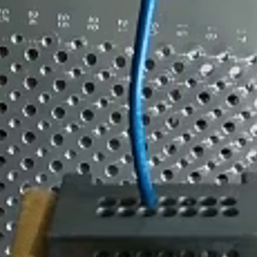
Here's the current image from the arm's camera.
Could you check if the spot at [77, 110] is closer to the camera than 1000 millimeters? yes
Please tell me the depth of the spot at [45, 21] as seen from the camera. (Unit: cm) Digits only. 45.4
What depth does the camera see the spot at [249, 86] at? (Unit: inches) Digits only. 18.4
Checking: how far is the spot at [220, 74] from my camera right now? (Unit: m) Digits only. 0.463
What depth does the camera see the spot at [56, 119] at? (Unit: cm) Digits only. 47.6
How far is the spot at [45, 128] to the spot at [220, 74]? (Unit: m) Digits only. 0.129
